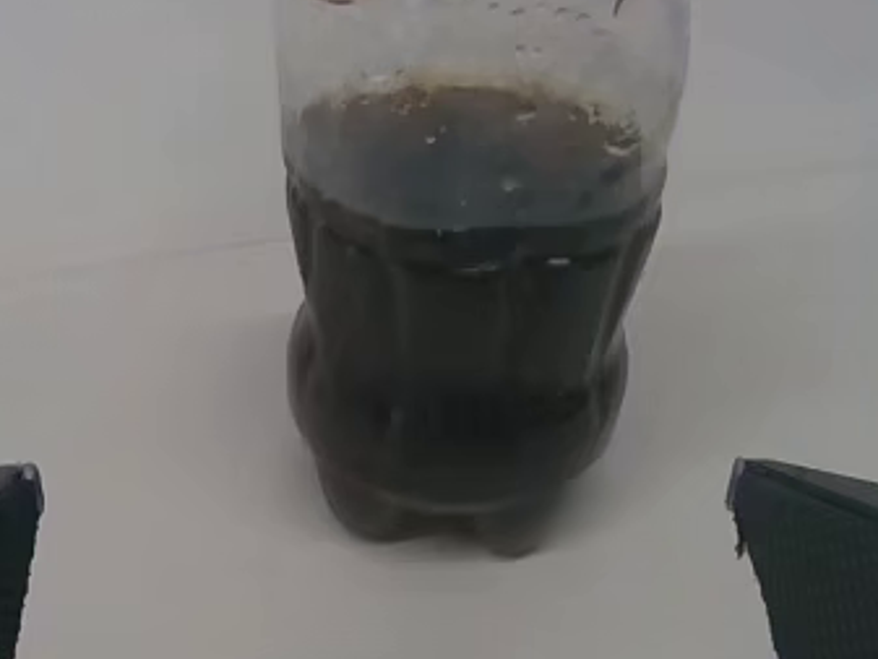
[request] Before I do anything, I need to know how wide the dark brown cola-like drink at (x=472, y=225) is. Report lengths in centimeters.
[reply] About 5.5 centimeters.
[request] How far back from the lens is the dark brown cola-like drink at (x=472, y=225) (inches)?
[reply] About 6.1 inches.
